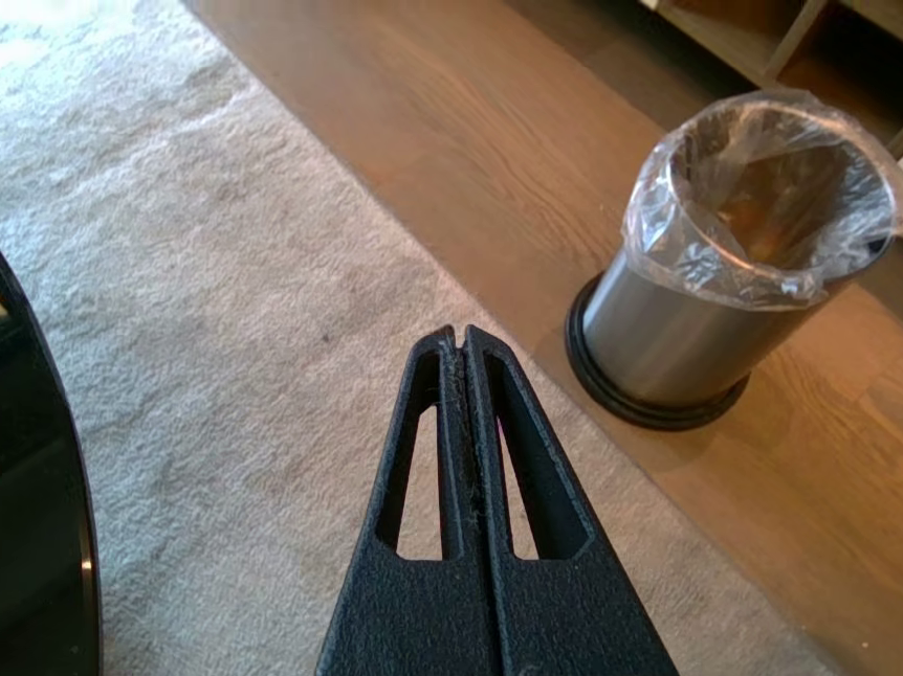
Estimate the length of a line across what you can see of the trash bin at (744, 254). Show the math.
True span ≈ 21.6 cm
Edge pixels: (668, 135), (794, 331)
Apparent span = √((794 - 668)² + (331 - 135)²) = 233 px
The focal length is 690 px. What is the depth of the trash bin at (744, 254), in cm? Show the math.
Depth = focal length · true span / apparent span = 690 · 21.6 / 233 = 64.0 cm
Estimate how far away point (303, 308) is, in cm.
88.4
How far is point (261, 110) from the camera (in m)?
1.02
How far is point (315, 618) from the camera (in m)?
0.72
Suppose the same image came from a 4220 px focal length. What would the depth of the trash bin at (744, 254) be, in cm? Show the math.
Depth = focal length · true span / apparent span = 4220 · 21.6 / 233 = 391.2 cm
